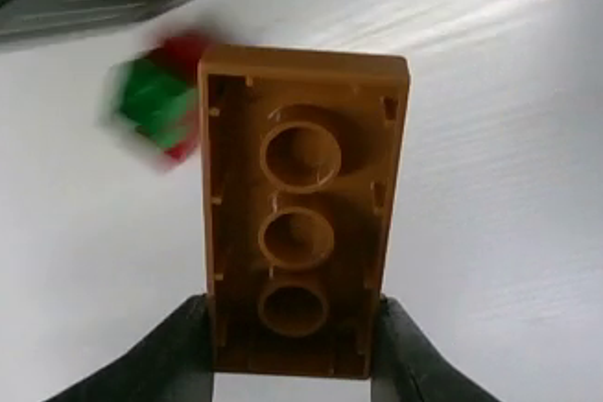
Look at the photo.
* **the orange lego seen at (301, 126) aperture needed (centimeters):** 3
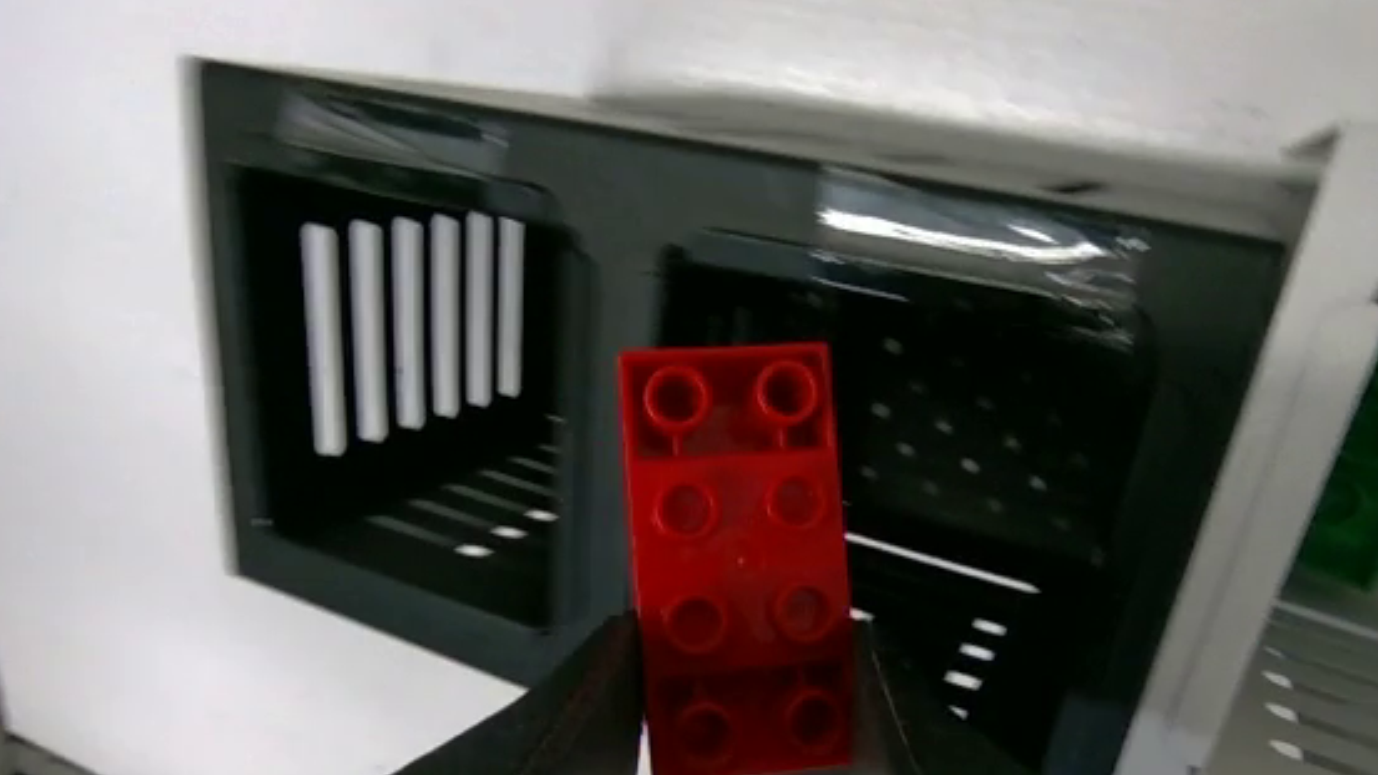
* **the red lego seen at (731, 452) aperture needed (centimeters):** 3
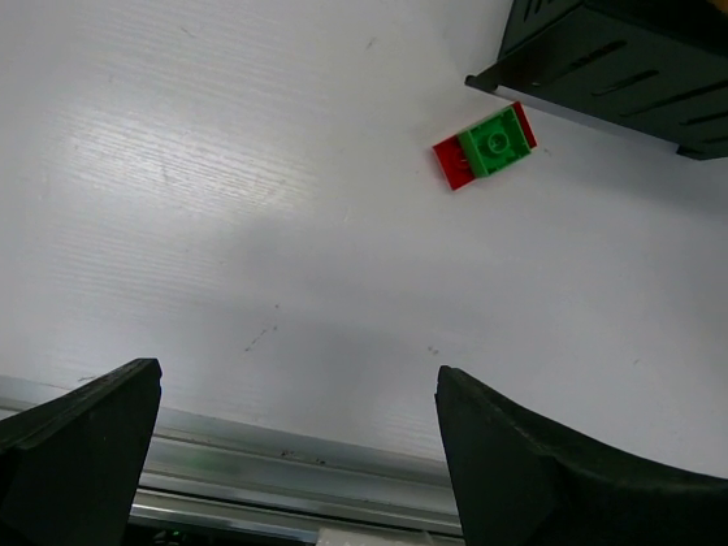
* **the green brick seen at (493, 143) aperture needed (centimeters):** 4
